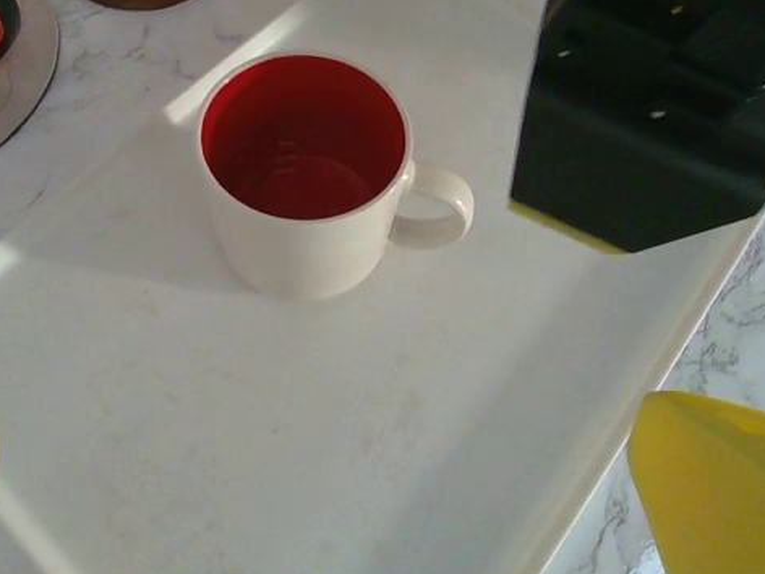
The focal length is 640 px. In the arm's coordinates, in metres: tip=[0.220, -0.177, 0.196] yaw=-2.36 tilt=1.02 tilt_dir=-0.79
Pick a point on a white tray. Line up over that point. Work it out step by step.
White tray: pixel (276, 474)
Where the gripper would land: (305, 519)
Gap right in the image ≈ -0.013 m
Gap up in the image ≈ 0.017 m
Image right, in the arm's axes = (cos(yaw), sin(yaw)) = (cos(-2.36), sin(-2.36)) = (-0.710, -0.704)
Image up, in the arm's axes = (-sin(yaw), cos(yaw)) = (0.704, -0.710)
Move = gap right × image right + gap up × image up = -0.013 × (-0.710, -0.704) + 0.017 × (0.704, -0.710) = (0.021, -0.003) m
New position = tip + move = (0.220, -0.177) + (0.021, -0.003) = (0.241, -0.180) m
Distance to move = √(0.021² + (-0.003)²) = 0.021 m
Lined up to begin with (within 0.02 m)? 0.021 ≥ 0.02, so no
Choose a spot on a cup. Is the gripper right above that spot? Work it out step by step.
Cup: pixel (303, 172)
Where the gripper would land: (305, 519)
Gap right in the image ≈ -0.005 m
Gap up in the image ≈ 0.160 m
Image right, in the arm's axes = (cos(yaw), sin(yaw)) = (cos(-2.36), sin(-2.36)) = (-0.710, -0.704)
Image up, in the arm's axes = (-sin(yaw), cos(yaw)) = (0.704, -0.710)
Move = gap right × image right + gap up × image up = -0.005 × (-0.710, -0.704) + 0.160 × (0.704, -0.710) = (0.116, -0.110) m
New position = tip + move = (0.220, -0.177) + (0.116, -0.110) = (0.336, -0.287) m
Distance to move = √(0.116² + (-0.110)²) = 0.160 m
Lined up (within 0.02 m)? 0.160 ≥ 0.02, so no
